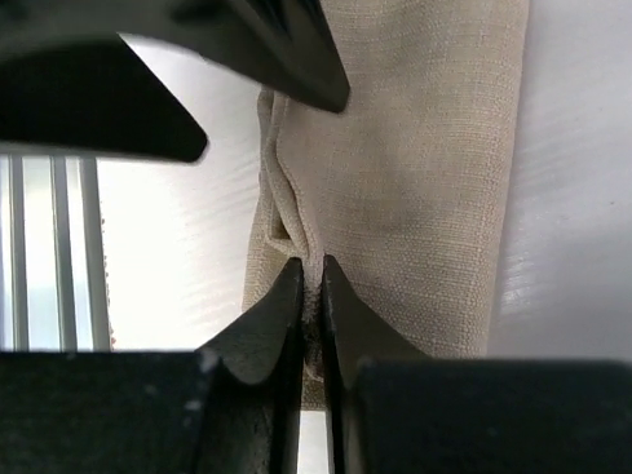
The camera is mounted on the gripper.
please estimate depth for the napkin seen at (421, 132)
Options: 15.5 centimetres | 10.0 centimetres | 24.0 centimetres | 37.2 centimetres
15.5 centimetres

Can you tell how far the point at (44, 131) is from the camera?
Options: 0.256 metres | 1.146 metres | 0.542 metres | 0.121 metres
0.121 metres

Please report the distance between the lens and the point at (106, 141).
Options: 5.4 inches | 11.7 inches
5.4 inches

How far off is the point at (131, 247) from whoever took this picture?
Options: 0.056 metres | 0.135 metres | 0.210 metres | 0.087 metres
0.210 metres

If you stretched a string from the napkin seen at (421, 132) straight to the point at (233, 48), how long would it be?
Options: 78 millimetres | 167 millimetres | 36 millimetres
78 millimetres

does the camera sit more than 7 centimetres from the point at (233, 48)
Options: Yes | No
Yes

